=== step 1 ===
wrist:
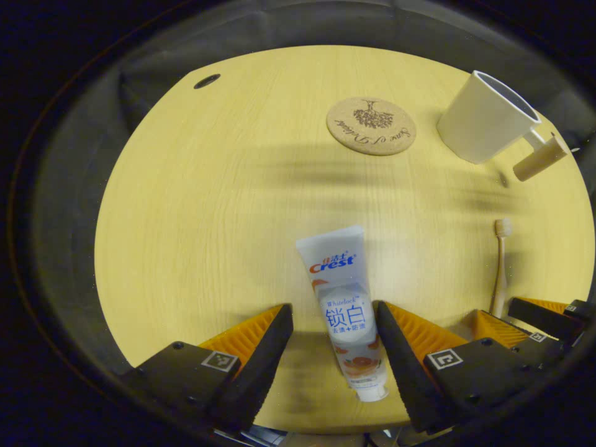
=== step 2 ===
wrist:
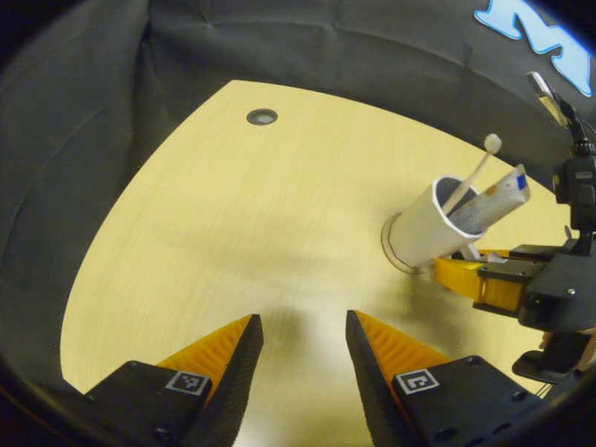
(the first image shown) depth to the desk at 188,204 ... 16.3 centimeters.
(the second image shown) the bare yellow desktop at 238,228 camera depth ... 29.5 centimeters.
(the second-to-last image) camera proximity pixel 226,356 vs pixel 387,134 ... Pixel 226,356.
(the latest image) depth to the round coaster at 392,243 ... 28.1 centimeters.
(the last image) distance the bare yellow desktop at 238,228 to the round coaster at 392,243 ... 19.6 centimeters.
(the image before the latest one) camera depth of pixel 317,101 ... 16.1 centimeters.
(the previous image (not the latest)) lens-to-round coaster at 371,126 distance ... 14.6 centimeters.
